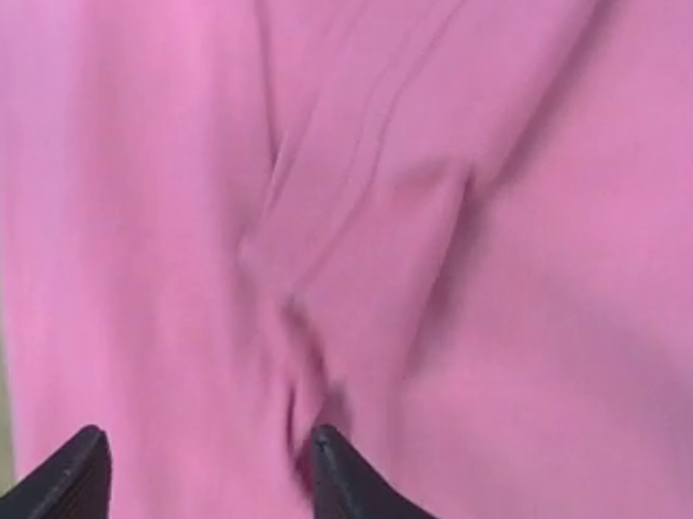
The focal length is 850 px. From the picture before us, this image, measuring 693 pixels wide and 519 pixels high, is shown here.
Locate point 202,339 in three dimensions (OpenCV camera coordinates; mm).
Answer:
(-42, 23, 241)

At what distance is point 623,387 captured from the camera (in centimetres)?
20.4

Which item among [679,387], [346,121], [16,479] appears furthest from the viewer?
[16,479]

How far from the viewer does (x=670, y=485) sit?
7.89 inches

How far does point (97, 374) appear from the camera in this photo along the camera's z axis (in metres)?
0.266

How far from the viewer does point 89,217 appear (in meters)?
0.259

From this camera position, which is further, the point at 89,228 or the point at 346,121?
the point at 89,228

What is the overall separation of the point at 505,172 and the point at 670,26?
4.6 centimetres

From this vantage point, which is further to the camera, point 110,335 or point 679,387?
point 110,335

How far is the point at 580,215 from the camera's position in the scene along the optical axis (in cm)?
20.8

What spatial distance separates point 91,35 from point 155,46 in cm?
2.3

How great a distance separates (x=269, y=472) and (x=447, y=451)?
0.182 ft

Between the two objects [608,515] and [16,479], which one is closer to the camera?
[608,515]

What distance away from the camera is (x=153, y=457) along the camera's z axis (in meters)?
0.261

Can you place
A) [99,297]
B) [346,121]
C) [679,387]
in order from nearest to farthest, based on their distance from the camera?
[679,387] < [346,121] < [99,297]

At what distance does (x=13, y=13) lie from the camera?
0.262m

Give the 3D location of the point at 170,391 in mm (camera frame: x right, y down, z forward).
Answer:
(-54, 40, 252)

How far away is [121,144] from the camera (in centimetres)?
25.1

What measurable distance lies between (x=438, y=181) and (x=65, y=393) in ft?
0.472

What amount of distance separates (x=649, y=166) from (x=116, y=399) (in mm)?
168

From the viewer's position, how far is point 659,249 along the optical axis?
20.3 centimetres

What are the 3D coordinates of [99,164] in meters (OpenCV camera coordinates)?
(-0.076, -0.029, 0.255)
